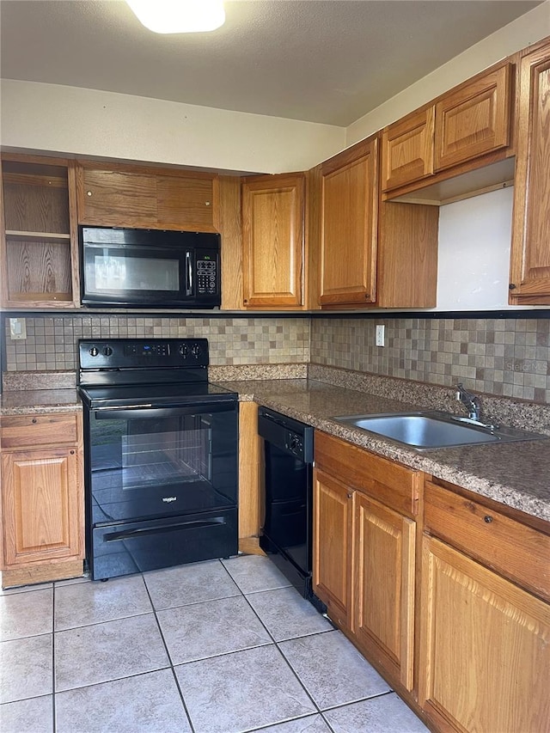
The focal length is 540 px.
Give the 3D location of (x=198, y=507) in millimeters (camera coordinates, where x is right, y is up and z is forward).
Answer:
(-391, -716, 2727)

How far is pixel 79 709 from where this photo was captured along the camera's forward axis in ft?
5.65

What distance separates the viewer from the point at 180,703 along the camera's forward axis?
1.75 metres

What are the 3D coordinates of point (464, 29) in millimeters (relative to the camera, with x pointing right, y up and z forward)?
(720, 1279, 2037)

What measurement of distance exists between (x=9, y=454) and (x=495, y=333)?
2.15 meters

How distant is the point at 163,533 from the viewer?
8.70 feet

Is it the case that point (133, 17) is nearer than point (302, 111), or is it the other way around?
point (133, 17)

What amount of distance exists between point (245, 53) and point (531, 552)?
2.14m

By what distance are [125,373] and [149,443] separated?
2.00 ft

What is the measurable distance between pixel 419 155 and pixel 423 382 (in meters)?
0.99

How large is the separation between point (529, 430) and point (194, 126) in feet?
7.25

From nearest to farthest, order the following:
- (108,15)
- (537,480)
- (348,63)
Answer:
1. (537,480)
2. (108,15)
3. (348,63)

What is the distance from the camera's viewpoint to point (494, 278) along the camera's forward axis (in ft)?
6.97

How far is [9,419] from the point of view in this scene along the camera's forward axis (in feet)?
7.86

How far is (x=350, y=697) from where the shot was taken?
178cm

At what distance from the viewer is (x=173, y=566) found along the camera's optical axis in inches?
106

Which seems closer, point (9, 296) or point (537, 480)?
point (537, 480)

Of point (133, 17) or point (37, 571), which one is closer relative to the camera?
point (133, 17)

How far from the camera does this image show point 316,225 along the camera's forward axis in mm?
2885

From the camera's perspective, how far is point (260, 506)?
112 inches

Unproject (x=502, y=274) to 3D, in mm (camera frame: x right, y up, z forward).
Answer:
(883, 357, 2084)

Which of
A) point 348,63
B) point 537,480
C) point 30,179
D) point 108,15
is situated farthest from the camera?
point 30,179

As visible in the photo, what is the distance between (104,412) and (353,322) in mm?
1452
